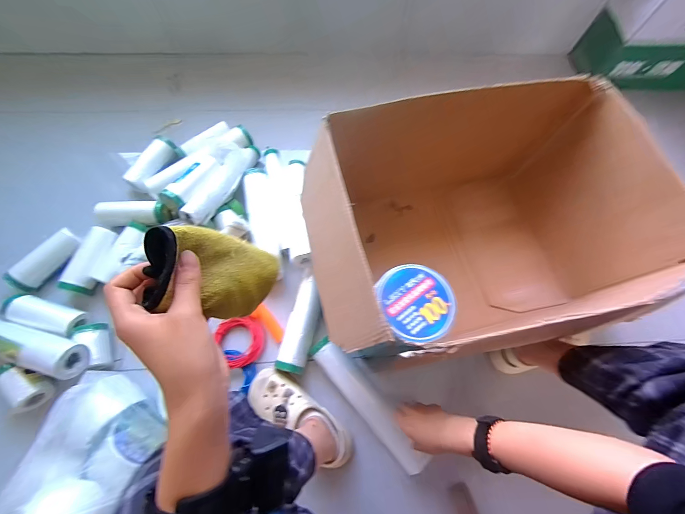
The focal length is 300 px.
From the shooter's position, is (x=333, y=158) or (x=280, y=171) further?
(x=280, y=171)

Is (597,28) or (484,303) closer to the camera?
(484,303)

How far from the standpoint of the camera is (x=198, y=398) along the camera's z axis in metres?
0.204

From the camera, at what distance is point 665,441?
1.170 feet

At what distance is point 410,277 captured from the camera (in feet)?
1.599

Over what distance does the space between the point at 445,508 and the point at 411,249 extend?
1.951ft

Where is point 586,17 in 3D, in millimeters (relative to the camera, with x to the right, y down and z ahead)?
(822, -805, 1000)

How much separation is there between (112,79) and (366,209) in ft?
6.204

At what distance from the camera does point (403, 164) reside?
2.707ft

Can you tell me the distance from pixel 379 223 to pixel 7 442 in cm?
104.5

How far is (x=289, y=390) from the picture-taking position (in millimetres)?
636

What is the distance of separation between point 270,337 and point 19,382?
531 millimetres

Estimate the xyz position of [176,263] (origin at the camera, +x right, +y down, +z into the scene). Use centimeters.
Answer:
(-13.3, 0.5, 23.8)

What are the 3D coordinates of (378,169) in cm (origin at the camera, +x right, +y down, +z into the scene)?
(9.9, -24.3, 82.3)

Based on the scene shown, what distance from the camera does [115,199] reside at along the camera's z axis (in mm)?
1677

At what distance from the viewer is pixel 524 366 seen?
678 millimetres

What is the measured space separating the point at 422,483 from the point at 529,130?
847 mm

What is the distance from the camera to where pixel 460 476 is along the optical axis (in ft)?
2.127

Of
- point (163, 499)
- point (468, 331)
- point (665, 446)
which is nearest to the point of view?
point (163, 499)

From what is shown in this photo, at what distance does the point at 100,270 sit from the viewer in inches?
30.31

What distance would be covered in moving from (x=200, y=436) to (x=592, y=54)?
154.0 cm

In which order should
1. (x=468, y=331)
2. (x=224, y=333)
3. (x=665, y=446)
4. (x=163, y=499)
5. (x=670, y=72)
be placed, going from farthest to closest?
(x=670, y=72) → (x=468, y=331) → (x=224, y=333) → (x=665, y=446) → (x=163, y=499)

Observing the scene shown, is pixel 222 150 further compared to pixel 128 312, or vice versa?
pixel 222 150
